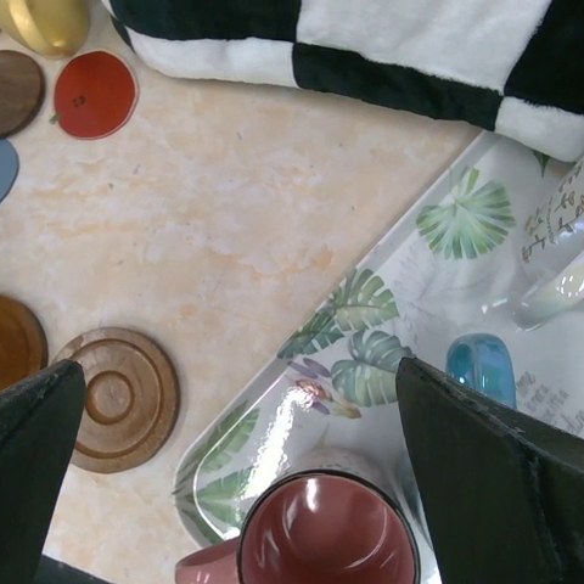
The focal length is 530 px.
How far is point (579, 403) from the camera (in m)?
0.351
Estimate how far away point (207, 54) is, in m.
0.398
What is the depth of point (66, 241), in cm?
44.2
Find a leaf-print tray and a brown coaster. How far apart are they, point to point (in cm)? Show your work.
Leaf-print tray: at (426, 291), depth: about 38.2 cm
Brown coaster: at (129, 419), depth: about 39.7 cm
Difference in the image plane: about 23.9 cm
Depth difference = 39.7 - 38.2 = 1.5 cm
Distance = sqrt(difference in the image plane^2 + depth difference^2) = sqrt(23.9^2 + 1.5^2) = 23.9 cm
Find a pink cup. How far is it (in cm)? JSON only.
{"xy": [326, 529], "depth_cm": 26.5}
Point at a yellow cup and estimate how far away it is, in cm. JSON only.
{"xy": [50, 37], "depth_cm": 44.0}
